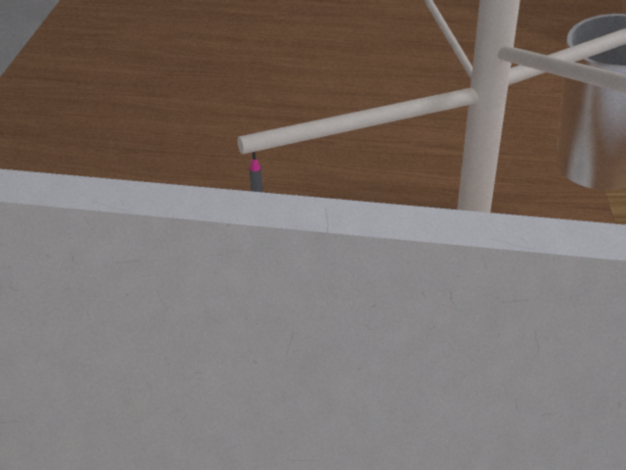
Question: farther from camera: the surface at 569,171 or the surface at 369,5?
Answer: The surface at 369,5

Question: Tell me which of the surface at 127,87 and the surface at 611,122 sits nearer to the lens.
Answer: The surface at 611,122

Question: What is the distance between the camera and the surface at 572,37?
Answer: 66.1 cm

